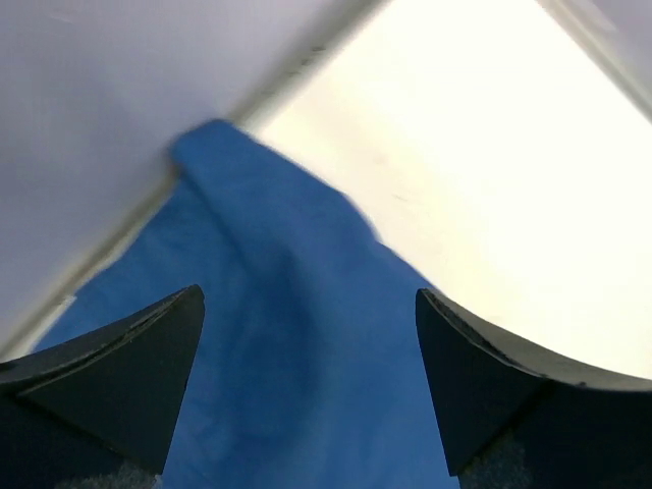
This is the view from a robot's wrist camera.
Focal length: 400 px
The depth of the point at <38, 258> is 286 millimetres.
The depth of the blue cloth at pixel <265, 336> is 319 millimetres.
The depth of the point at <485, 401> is 83 millimetres.
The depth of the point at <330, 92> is 370 millimetres.
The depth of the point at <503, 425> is 74 millimetres.
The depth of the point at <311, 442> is 307 millimetres.
